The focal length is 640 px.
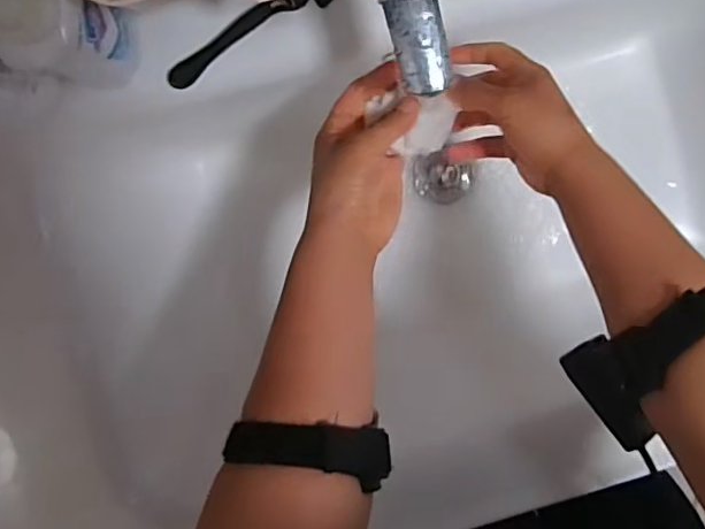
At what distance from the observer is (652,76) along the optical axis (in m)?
0.566

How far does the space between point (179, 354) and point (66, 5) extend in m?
0.302

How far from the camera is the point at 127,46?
0.478 m

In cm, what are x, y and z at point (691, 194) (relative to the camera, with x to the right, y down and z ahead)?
(33.6, -6.8, 58.8)

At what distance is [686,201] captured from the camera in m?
0.594

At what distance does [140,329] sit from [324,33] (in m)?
0.290

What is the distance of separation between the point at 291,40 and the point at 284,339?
0.793 feet

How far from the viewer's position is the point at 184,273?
609 mm

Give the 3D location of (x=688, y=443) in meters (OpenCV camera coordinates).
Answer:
(0.175, 0.092, 0.325)

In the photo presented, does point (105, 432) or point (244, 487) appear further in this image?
point (105, 432)

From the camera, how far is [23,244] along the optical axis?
0.620m

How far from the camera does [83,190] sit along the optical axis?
21.54 inches

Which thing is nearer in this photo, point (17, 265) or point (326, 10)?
point (326, 10)

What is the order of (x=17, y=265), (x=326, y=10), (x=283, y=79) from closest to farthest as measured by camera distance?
(x=326, y=10), (x=283, y=79), (x=17, y=265)

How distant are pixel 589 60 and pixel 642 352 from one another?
356 mm

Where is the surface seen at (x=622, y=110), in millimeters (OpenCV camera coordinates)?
(273, -155, 600)

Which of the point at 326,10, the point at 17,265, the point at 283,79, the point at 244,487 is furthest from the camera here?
the point at 17,265

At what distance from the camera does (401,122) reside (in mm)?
427

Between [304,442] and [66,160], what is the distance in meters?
0.314

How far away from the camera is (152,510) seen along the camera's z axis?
1.868 feet

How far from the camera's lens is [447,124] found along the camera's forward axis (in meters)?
0.462

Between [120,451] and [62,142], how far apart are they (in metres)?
0.245

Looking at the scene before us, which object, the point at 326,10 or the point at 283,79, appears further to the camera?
the point at 283,79
